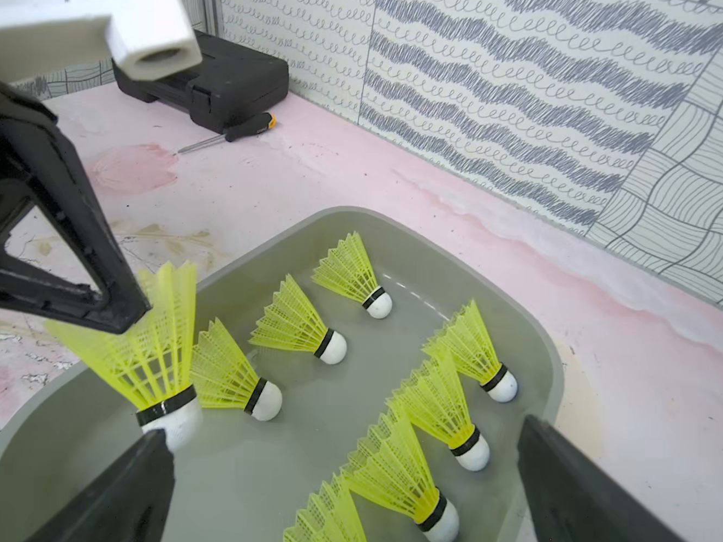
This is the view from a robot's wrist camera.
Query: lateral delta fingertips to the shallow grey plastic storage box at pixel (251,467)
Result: 2.7in to the left.
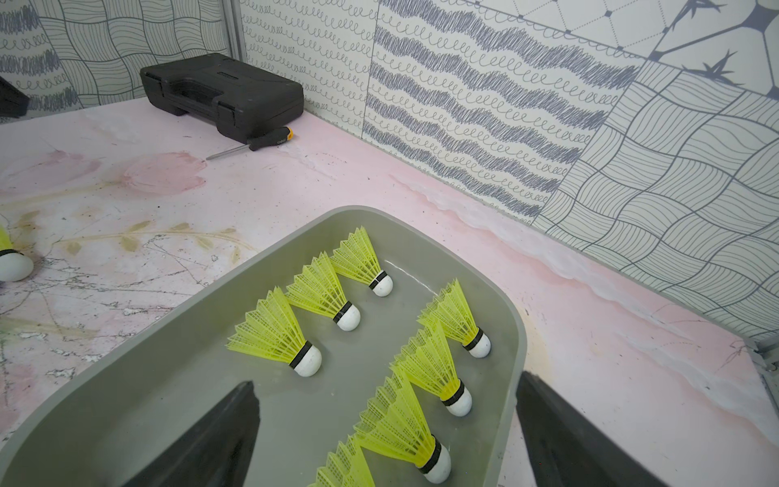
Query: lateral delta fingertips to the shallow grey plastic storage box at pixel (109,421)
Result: 8.1in to the left.
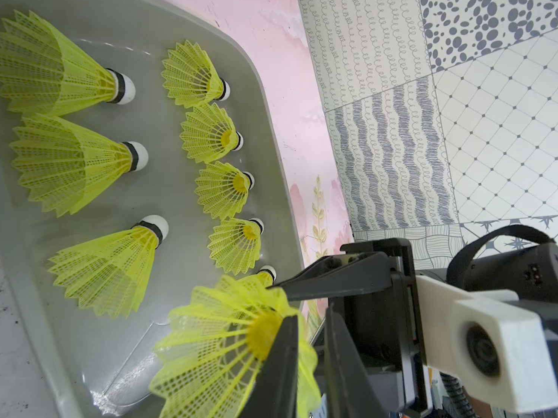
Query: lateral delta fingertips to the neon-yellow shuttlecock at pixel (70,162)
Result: 6.7in to the left.
